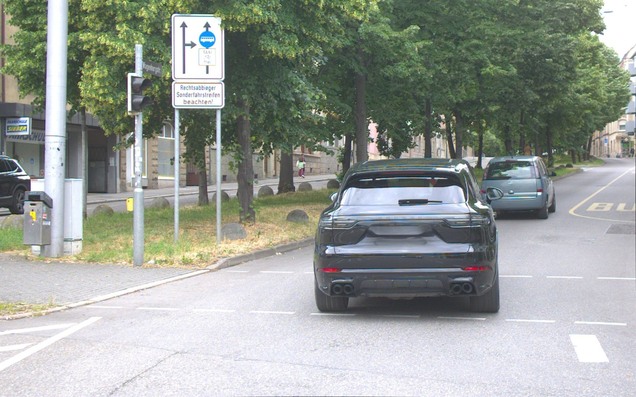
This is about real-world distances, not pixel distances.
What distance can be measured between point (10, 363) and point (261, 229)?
1290 centimetres

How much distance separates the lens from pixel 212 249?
1882 cm

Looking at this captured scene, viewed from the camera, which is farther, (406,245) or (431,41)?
(431,41)

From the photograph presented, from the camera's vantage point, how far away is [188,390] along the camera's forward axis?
8.12 m

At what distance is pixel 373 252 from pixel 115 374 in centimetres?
331

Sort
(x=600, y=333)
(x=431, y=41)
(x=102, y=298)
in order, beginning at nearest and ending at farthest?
(x=600, y=333)
(x=102, y=298)
(x=431, y=41)

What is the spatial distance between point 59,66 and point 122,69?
2.64 meters

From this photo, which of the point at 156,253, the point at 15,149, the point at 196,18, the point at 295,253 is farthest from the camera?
the point at 15,149

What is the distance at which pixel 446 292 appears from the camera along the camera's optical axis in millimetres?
11034

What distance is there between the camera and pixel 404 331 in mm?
11082

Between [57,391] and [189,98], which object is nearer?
[57,391]

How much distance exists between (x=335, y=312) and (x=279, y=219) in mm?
12510

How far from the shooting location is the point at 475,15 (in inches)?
1102

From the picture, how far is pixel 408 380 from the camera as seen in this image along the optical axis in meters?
8.64

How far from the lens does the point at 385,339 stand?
34.9ft

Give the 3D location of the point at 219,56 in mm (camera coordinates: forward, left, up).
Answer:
(19392, 1643, 2351)

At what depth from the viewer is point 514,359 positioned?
9.58 meters

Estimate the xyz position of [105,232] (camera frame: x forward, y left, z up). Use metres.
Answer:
(21.48, 3.98, -0.71)

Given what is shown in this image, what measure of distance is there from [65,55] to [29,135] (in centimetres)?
2314

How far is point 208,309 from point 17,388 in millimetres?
4928

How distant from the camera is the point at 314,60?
22.9m

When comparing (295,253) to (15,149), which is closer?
(295,253)

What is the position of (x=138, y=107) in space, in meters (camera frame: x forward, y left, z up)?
(19.83, 3.10, 1.51)
